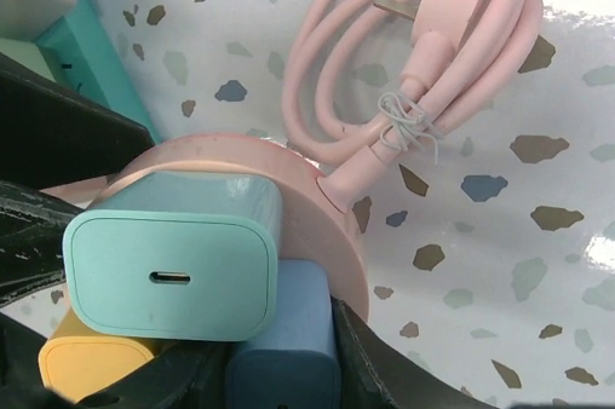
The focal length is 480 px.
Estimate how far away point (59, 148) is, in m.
0.161
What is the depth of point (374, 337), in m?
0.109
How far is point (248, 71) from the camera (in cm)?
24.2
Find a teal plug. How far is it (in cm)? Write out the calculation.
Pixel: (172, 259)
Opposite edges: (63, 251), (277, 259)
Size in the image = √((277 - 63)² + (259 - 251)²) = 214 px
True size ≈ 4.2 cm
Depth = focal length × true size / size in the image = 480 × 4.2 / 214 = 9.4 cm
